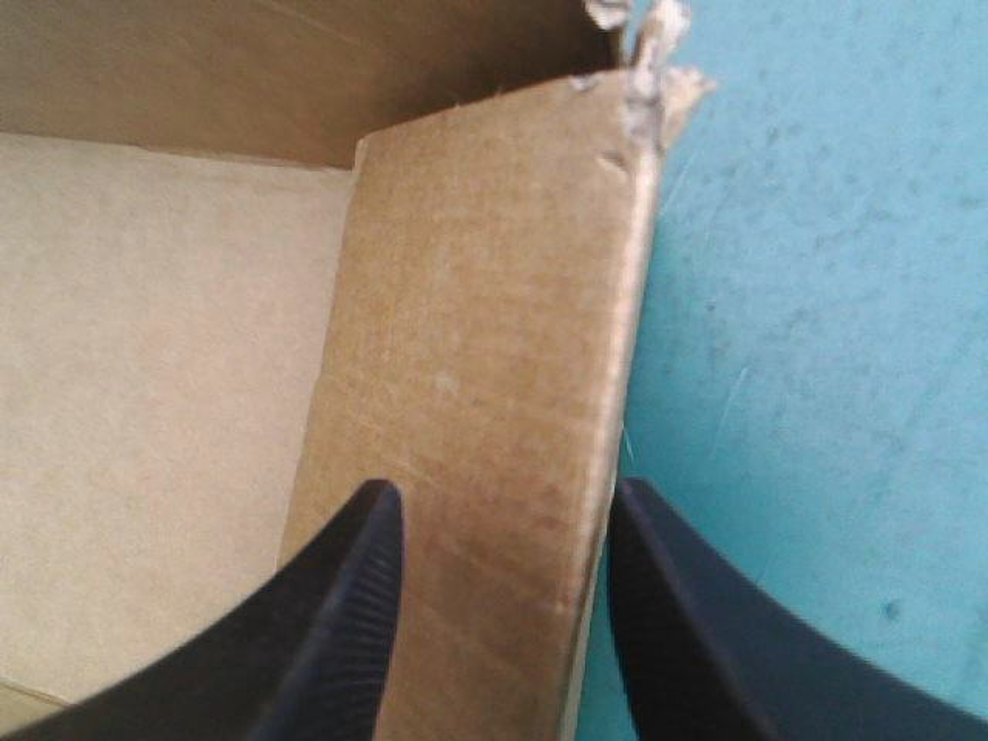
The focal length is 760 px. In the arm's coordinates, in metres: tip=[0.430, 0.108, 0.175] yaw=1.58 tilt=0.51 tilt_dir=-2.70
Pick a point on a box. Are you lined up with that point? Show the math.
Box: pixel (324, 246)
Going straight down, the gripper lands at: (570, 485)
Error right in the picture ≈ -0.075 m
Error up in the picture ≈ 0.069 m
Picture right, in the arm's axes = (cos(yaw), sin(yaw)) = (cos(1.58), sin(1.58)) = (-0.009, 1.000)
Picture up, in the arm's axes = (-sin(yaw), cos(yaw)) = (-1.000, -0.009)
Move = error right * picture right + error up * picture up = -0.075 * (-0.009, 1.000) + 0.069 * (-1.000, -0.009) = (-0.068, -0.076) m
Target = tip + move = (0.430, 0.108) + (-0.068, -0.076) = (0.362, 0.032) m
Length of the move = sqrt((-0.068)^2 + (-0.076)^2) = 0.102 m
Lined up (within 0.02 m)? 0.102 >= 0.02, so no
